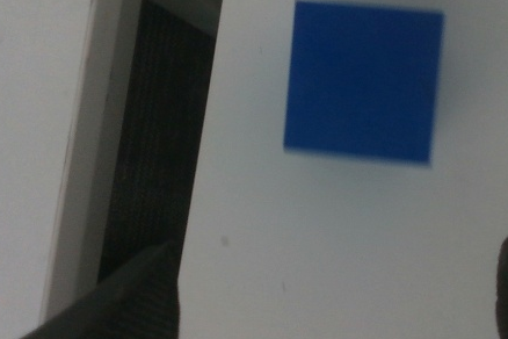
fingertips to the blue cube at (363, 79) under 10 cm? yes
